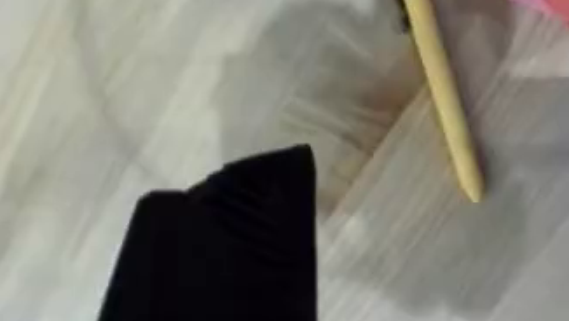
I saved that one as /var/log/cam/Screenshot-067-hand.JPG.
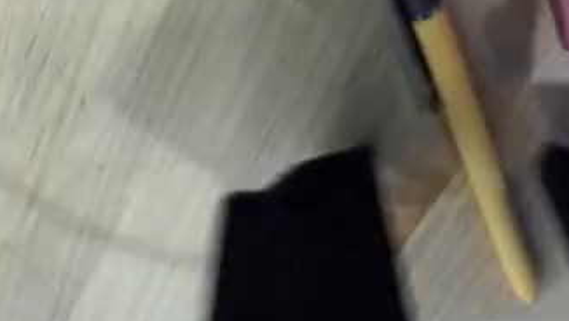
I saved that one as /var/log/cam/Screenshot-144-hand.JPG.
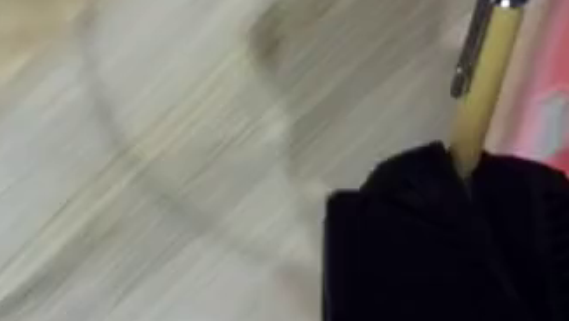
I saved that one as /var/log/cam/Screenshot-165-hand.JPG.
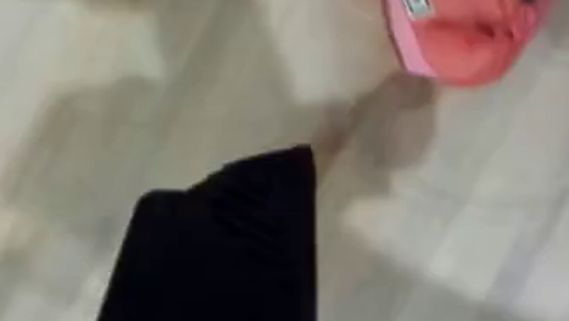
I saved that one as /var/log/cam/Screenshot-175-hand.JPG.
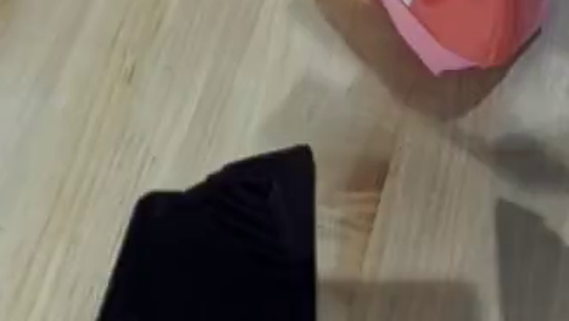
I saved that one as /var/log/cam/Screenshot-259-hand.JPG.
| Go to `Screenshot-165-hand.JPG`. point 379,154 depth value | 363 mm |
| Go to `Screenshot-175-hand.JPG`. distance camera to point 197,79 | 358 mm |
